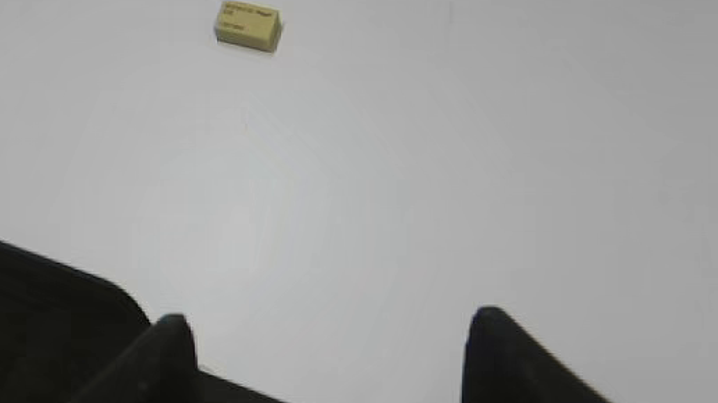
How much further along its pointing direction must the tool tip go to reach the level of the eraser at column 244, row 24?
Options: 21 inches | 11 inches | 6 inches | 40 inches
11 inches

In this picture, the eraser at column 244, row 24 is left of the gripper or right?
Options: right | left
left

